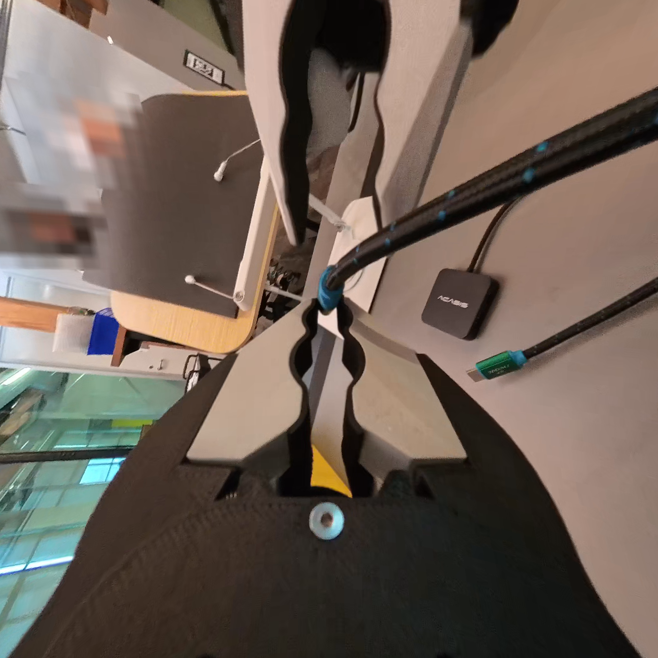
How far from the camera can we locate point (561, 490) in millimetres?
187

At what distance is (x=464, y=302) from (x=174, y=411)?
0.26 metres

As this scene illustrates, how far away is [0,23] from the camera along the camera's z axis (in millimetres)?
2820

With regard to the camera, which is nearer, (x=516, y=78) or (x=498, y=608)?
(x=498, y=608)

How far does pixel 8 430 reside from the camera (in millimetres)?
3552

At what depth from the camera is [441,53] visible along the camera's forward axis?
0.247 ft

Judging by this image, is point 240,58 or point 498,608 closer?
point 498,608

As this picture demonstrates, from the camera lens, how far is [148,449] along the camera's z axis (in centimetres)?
6.5

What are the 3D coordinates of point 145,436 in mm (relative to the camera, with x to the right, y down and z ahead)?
(-45, 27, 68)

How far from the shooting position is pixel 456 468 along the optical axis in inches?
2.42

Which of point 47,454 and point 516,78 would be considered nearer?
point 516,78

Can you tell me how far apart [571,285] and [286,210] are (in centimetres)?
21.3

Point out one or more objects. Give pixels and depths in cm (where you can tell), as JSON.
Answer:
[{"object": "black switch", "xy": [459, 304], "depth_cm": 26.4}, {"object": "silver screw", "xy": [326, 521], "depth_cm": 5.2}, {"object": "braided HDMI cable", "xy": [498, 181]}]

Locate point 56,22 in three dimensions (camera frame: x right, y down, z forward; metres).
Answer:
(-3.015, -3.386, 3.049)

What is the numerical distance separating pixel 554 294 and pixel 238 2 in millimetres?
249

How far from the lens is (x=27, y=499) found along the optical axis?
4534 millimetres

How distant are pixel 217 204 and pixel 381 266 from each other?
23.4 cm

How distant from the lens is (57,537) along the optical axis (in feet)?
15.48
